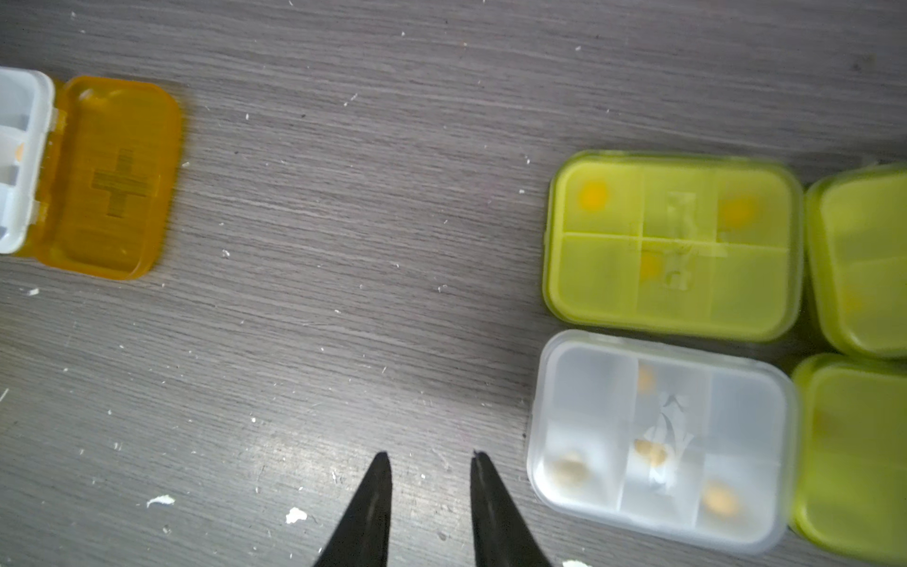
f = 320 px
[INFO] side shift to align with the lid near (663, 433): 0.085 meters to the right
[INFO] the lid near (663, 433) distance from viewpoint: 0.123 meters
